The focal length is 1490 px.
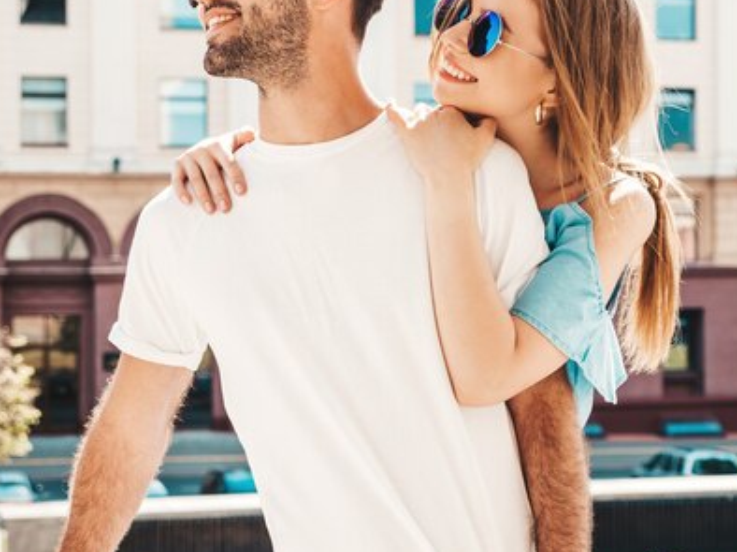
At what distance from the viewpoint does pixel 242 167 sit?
286 centimetres

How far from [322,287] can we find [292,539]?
452 millimetres

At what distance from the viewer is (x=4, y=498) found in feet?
84.6

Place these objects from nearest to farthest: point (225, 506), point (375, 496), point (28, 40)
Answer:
1. point (375, 496)
2. point (225, 506)
3. point (28, 40)

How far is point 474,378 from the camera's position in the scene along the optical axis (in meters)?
2.57

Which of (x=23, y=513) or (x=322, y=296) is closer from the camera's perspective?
(x=322, y=296)

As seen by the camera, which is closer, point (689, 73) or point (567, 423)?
point (567, 423)

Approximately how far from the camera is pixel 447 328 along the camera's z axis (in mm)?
2589

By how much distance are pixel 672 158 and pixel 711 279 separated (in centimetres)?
328

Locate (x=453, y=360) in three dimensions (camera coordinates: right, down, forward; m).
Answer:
(0.15, 0.15, 2.58)

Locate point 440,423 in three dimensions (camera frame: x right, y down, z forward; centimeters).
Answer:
(13, 26, 260)

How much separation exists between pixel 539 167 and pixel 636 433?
116ft

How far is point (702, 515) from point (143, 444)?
1323 cm

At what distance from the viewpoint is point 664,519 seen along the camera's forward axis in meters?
15.2

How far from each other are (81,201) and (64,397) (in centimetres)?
472

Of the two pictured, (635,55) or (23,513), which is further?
(23,513)

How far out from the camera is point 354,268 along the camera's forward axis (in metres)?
2.65

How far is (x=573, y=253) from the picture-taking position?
8.79 feet

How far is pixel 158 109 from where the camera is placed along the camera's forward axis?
119ft

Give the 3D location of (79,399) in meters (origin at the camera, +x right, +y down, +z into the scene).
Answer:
(-6.92, 2.96, 36.10)

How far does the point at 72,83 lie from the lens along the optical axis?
35.8 m

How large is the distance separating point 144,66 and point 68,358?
23.7 ft

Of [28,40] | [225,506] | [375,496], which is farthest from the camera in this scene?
[28,40]
